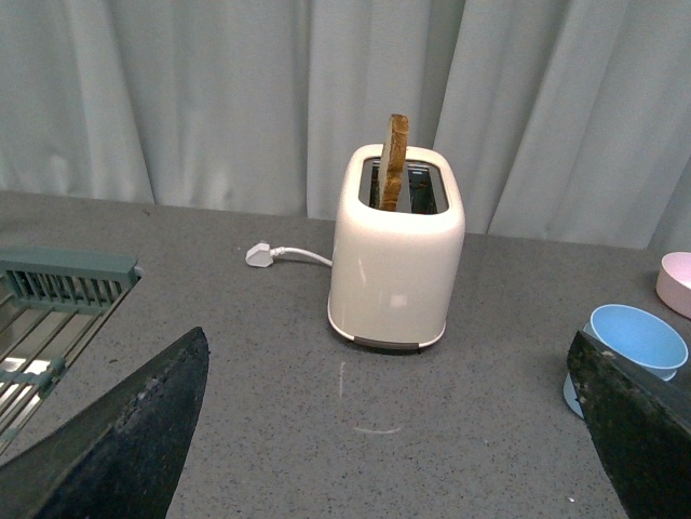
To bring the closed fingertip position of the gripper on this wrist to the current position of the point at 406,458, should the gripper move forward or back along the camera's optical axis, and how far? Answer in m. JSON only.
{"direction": "forward", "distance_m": 0.280}

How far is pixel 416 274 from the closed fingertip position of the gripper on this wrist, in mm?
324

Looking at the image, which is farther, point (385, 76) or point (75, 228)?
point (75, 228)

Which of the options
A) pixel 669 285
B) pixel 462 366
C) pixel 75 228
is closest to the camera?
pixel 462 366

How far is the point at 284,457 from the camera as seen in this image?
37.5 centimetres

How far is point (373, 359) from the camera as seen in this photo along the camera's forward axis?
1.568 ft

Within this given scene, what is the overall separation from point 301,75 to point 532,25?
1.033 feet

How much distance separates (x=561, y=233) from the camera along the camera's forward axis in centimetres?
71.3

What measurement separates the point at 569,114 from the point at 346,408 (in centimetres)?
49.8

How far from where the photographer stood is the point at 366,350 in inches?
19.16

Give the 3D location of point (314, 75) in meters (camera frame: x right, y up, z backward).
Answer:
(-0.043, 0.267, -0.601)

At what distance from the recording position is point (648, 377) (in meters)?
0.081

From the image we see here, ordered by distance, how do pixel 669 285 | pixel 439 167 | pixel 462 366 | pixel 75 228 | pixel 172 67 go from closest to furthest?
pixel 462 366 → pixel 439 167 → pixel 669 285 → pixel 172 67 → pixel 75 228

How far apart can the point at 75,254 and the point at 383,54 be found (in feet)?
1.655

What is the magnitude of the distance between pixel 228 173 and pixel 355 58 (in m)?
0.276

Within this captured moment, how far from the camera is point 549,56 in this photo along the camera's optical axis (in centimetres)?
56.9

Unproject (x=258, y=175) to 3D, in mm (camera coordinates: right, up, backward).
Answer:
(-142, 148, -709)

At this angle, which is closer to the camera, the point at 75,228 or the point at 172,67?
the point at 172,67

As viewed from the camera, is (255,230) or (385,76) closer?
(385,76)

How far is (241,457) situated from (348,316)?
6.80 inches

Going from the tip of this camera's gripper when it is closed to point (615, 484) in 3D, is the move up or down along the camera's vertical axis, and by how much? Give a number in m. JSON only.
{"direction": "down", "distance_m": 0.025}

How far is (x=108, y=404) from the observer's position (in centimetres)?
7.2

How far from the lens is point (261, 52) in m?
0.598

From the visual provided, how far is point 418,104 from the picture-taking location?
0.614 m

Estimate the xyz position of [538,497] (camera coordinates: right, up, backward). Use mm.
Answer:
(162, -195, -359)

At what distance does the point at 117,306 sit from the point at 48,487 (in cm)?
53.1

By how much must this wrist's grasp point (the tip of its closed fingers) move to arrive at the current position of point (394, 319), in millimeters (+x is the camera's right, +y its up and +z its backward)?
(41, -38, -350)
